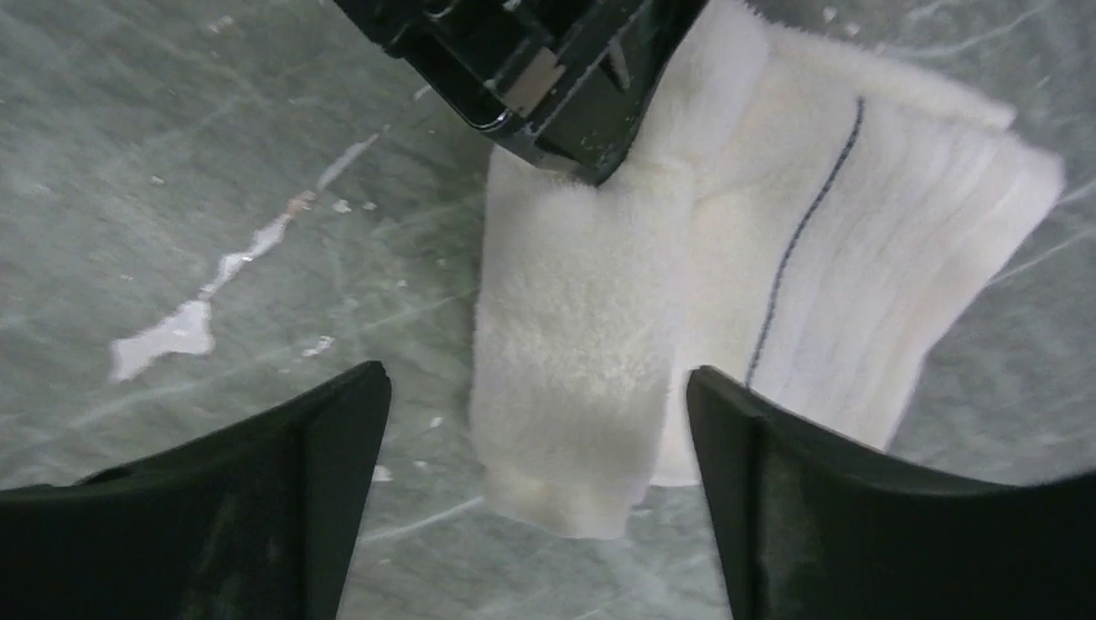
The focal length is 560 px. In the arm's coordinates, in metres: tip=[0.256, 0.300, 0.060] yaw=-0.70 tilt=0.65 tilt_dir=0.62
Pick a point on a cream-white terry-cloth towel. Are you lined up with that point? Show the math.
Cream-white terry-cloth towel: pixel (827, 194)
Spot straight below the gripper: (531, 364)
Offset right in the image ≈ 0.102 m
Offset up in the image ≈ 0.045 m
Image right, in the arm's axes = (cos(yaw), sin(yaw)) = (cos(-0.70), sin(-0.70)) = (0.765, -0.644)
Image up, in the arm's axes = (-sin(yaw), cos(yaw)) = (0.644, 0.765)
Move = offset right · image right + offset up · image up = 0.102 · (0.765, -0.644) + 0.045 · (0.644, 0.765) = (0.107, -0.031) m
Target = tip + move = (0.256, 0.300) + (0.107, -0.031) = (0.363, 0.269) m
Distance to move = √(0.107² + (-0.031)²) = 0.111 m
Lined up (within 0.02 m)? 0.111 ≥ 0.02, so no
